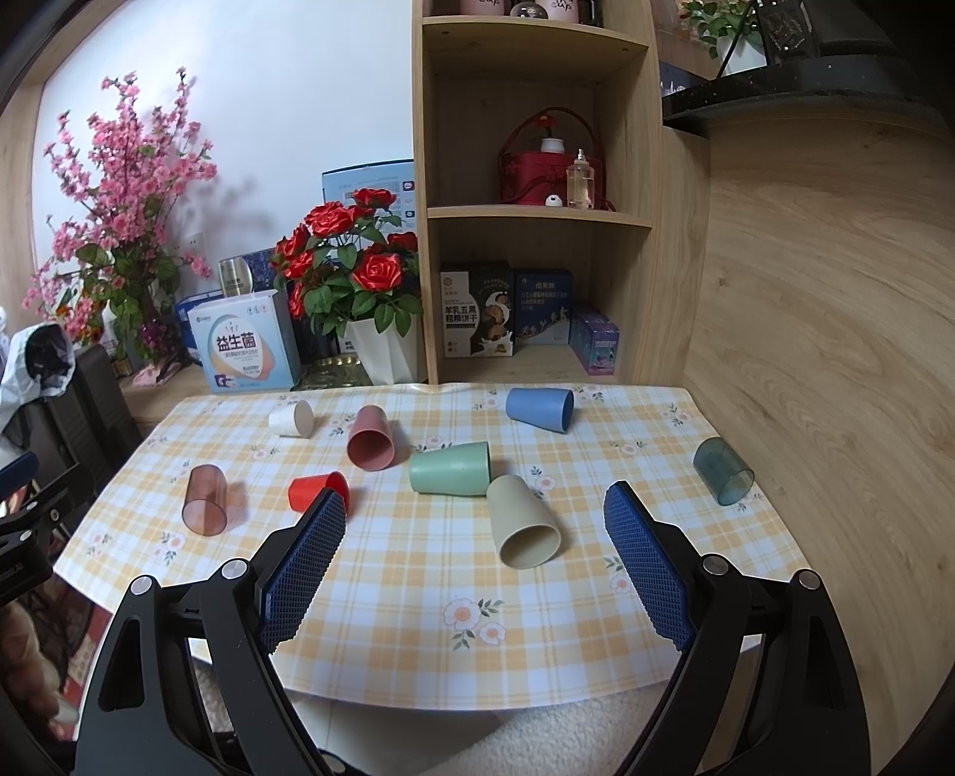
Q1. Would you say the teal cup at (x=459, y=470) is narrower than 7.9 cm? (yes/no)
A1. yes

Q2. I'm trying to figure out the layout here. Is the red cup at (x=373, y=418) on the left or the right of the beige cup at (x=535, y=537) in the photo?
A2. left

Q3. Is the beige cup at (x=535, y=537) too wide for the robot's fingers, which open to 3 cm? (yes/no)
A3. yes

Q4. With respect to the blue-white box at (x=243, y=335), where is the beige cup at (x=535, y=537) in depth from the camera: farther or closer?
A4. closer

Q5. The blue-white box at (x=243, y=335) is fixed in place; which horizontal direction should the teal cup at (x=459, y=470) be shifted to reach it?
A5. left

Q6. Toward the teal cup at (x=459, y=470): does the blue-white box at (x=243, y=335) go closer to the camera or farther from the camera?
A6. closer

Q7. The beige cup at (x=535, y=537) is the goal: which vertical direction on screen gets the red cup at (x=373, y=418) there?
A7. down

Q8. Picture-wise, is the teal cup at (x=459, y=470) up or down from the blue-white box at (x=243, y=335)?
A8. down

